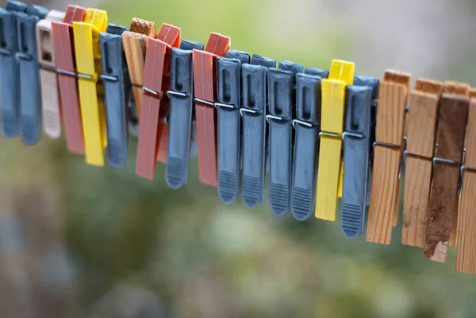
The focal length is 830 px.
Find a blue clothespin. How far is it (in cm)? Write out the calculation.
Location: (357, 153)
Endpoints: (351, 237), (362, 76)
Apparent size = √((362 − 351)² + (237 − 76)²) = 161 px
Actual size ≈ 7.3 cm
Depth = focal length × actual size / apparent size = 830 × 7.3 / 161 = 37.6 cm
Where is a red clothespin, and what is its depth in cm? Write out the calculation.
Location: (155, 98)
Endpoints: (145, 177), (164, 23)
Apparent size = √((164 − 145)² + (177 − 23)²) = 155 px
Actual size ≈ 7.8 cm
Depth = focal length × actual size / apparent size = 830 × 7.8 / 155 = 41.8 cm
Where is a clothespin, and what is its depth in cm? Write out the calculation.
Location: (446, 171)
Endpoints: (436, 260), (457, 83)
Apparent size = √((457 − 436)² + (260 − 83)²) = 178 px
Actual size ≈ 7.9 cm
Depth = focal length × actual size / apparent size = 830 × 7.9 / 178 = 36.8 cm
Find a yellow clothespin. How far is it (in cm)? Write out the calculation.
Location: (332, 138)
Endpoints: (324, 218), (339, 60)
Apparent size = √((339 − 324)² + (218 − 60)²) = 159 px
Actual size ≈ 7.3 cm
Depth = focal length × actual size / apparent size = 830 × 7.3 / 159 = 38.1 cm
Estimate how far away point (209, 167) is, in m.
0.426
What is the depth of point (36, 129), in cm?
46.3
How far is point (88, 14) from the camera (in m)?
0.425
